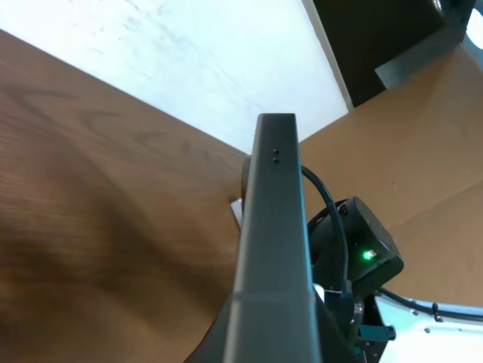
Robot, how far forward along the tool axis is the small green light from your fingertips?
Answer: 12.3 centimeters
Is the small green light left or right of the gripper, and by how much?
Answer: right: 6.4 centimeters
